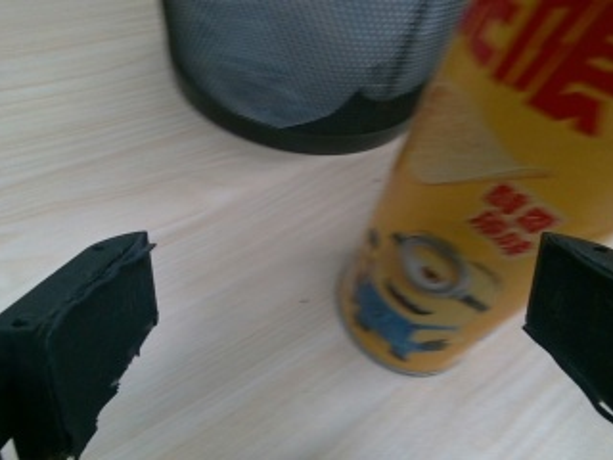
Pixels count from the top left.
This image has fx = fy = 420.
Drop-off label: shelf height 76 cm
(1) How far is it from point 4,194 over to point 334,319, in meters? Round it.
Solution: Around 0.18 m
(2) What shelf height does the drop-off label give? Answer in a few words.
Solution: 76 cm
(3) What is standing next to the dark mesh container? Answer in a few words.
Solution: A yellow can with a cartoon character
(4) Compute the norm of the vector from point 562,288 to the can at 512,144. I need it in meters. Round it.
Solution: Around 0.03 m
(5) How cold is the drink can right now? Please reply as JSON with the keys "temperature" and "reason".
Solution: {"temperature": null, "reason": "I can't tell the temperature from a photo"}
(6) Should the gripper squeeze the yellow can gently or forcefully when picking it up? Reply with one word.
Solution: Gently
